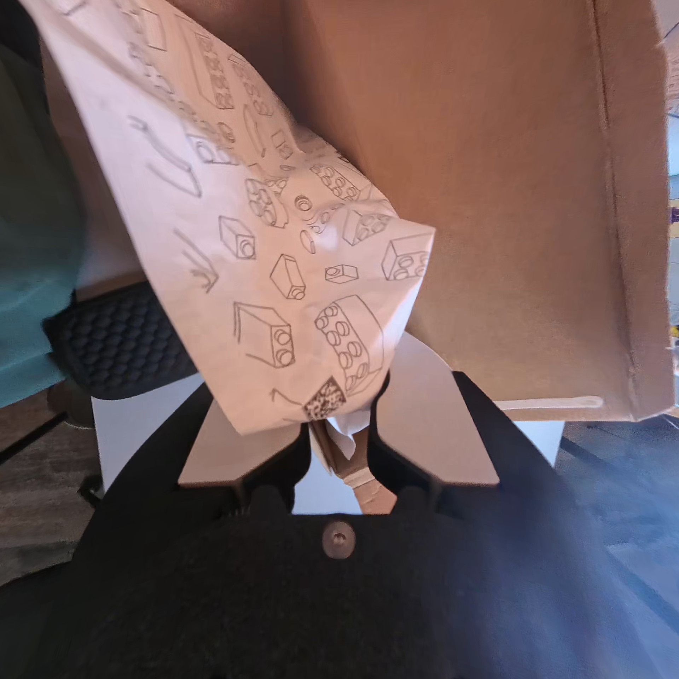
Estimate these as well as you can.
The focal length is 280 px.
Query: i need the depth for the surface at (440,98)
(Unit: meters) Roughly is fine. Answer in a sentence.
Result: The surface at (440,98) sits 0.09 meters from the camera.
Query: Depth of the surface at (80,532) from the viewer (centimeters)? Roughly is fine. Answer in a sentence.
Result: From the viewpoint of this photo, the surface at (80,532) is 119 centimeters away.
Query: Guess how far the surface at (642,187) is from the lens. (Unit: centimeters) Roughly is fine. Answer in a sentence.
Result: Seen from the camera, the surface at (642,187) lies at a depth of 7 centimeters.
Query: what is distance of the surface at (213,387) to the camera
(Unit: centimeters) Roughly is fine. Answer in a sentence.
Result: The distance from the camera to the surface at (213,387) is 7 centimeters.
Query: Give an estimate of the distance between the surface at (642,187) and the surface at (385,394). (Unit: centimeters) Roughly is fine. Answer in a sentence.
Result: A straight line from the surface at (642,187) to the surface at (385,394) would be 8 centimeters long.
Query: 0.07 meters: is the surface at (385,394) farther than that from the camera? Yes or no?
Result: Yes.
